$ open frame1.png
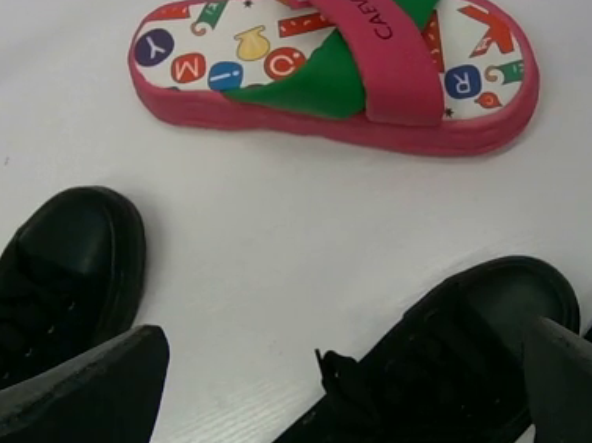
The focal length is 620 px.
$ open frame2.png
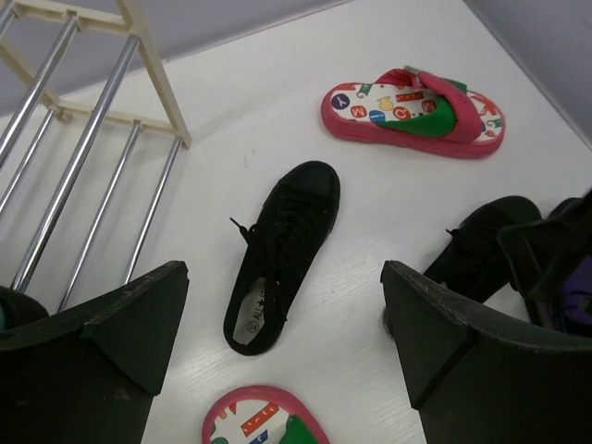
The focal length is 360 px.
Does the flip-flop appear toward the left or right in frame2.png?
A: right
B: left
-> A
